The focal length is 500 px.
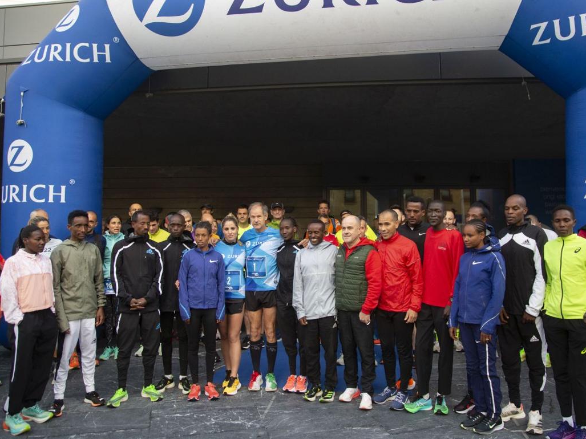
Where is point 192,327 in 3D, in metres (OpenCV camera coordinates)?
(-1.01, 1.10, 5.11)

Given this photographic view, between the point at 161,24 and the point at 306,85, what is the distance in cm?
250

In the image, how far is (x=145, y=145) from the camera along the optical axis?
1214 centimetres

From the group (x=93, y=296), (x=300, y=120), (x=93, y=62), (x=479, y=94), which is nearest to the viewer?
(x=93, y=296)

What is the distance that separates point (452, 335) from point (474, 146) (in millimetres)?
8314

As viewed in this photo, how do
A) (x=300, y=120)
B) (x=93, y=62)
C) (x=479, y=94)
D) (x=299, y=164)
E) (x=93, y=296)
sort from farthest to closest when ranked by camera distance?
(x=299, y=164) → (x=300, y=120) → (x=479, y=94) → (x=93, y=62) → (x=93, y=296)

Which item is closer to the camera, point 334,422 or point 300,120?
point 334,422

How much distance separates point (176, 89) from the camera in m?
8.27

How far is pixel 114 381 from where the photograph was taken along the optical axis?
5.72 m

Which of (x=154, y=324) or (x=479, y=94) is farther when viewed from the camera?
(x=479, y=94)

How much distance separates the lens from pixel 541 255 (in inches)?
162

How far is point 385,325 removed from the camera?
15.6ft

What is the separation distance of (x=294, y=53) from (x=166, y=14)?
1.65 metres

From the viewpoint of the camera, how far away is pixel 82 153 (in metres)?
6.77

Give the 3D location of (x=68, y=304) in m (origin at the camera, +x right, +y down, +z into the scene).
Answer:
(-2.12, 0.80, 4.84)

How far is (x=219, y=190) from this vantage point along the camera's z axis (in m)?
13.9

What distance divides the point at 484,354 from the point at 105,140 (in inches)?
398

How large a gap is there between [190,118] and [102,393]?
19.5ft

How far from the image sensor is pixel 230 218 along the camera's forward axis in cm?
549

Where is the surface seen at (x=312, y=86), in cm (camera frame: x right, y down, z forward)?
(32, -212, 797)

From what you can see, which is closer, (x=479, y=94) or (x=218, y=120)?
(x=479, y=94)

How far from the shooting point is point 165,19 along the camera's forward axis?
6.30 meters

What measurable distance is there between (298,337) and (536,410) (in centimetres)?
238
